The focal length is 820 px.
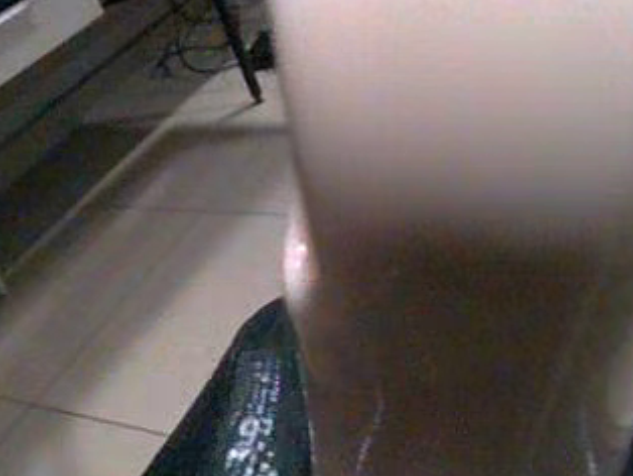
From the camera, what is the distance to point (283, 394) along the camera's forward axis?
0.065 m

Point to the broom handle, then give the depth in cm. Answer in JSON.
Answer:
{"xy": [543, 170], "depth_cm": 4.9}

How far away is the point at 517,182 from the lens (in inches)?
1.96

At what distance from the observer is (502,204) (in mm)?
50

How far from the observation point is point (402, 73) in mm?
50

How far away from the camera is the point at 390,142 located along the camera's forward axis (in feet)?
0.169

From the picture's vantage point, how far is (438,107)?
0.163 feet

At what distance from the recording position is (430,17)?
0.049 metres

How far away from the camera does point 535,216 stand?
5.1 cm
